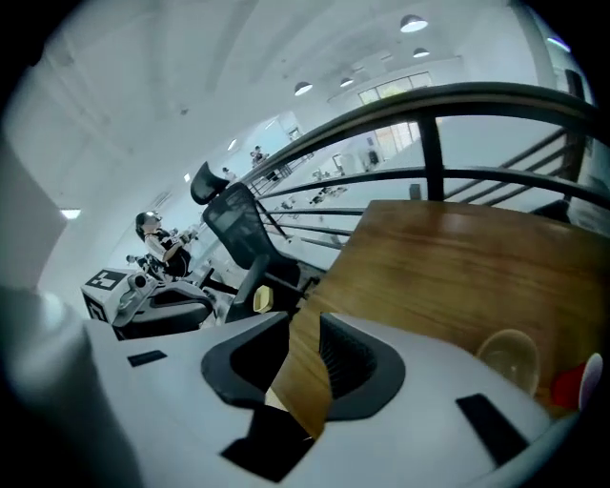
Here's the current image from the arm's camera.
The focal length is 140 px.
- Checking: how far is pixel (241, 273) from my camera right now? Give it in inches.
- Roughly 83.9 in
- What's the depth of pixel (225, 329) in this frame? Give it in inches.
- Roughly 2.6 in
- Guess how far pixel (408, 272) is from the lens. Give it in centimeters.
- Roughly 26.1 cm
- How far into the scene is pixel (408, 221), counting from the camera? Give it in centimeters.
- Roughly 34.3 cm
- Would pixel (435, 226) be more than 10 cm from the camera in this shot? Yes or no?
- Yes
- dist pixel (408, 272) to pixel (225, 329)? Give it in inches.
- Roughly 12.8 in
